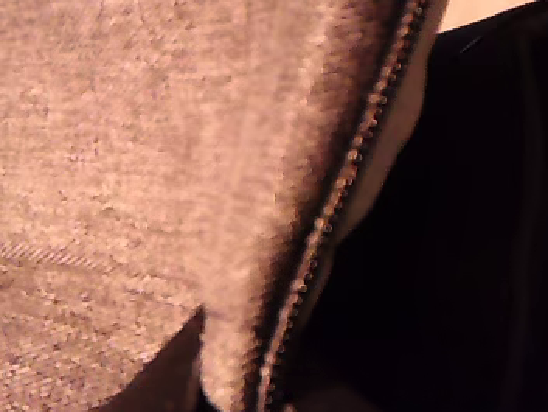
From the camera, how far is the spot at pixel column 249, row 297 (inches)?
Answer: 4.1 in.
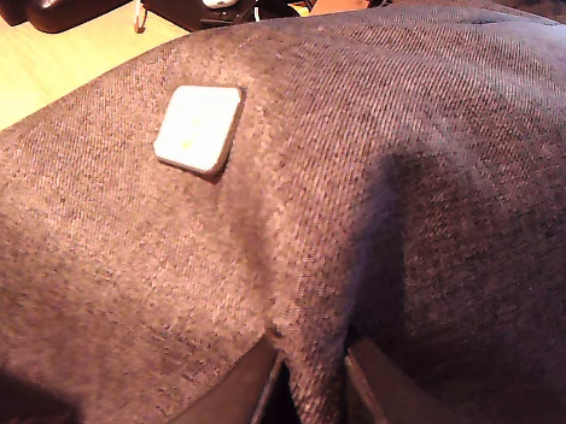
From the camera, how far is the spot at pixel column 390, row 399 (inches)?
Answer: 3.6 in.
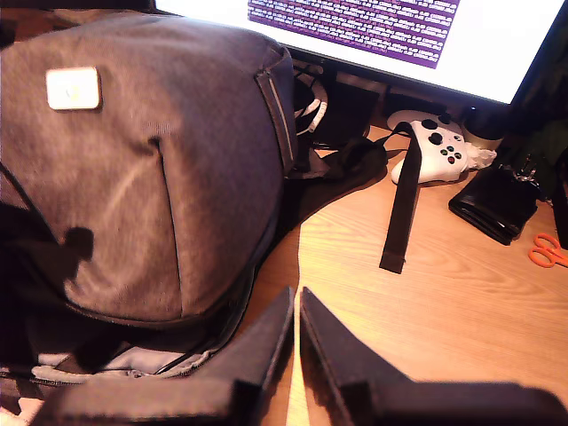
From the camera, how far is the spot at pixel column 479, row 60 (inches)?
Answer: 19.4 in.
